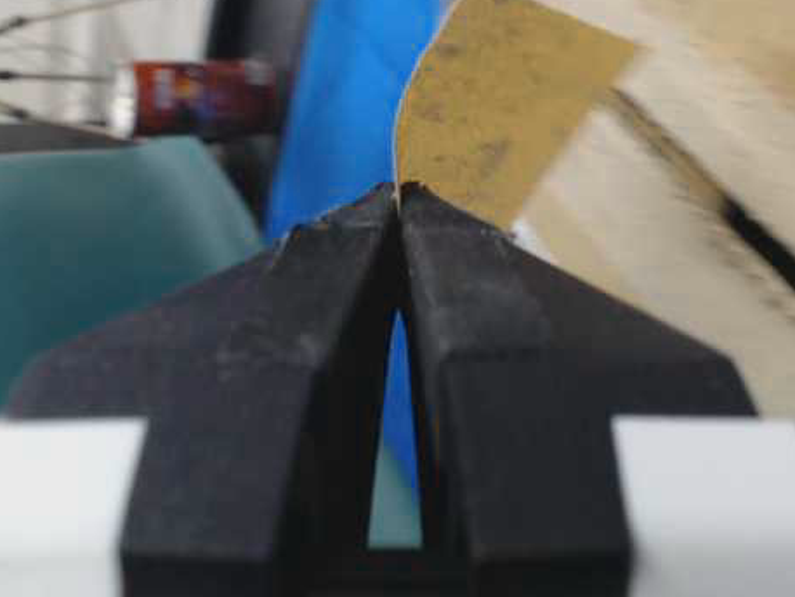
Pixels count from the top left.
Operator: Does a 20 mm opening suffice to grasp the can across its width?
Robot: no
Operator: I need the length of the can. Answer in mm. Number only.
Robot: 129
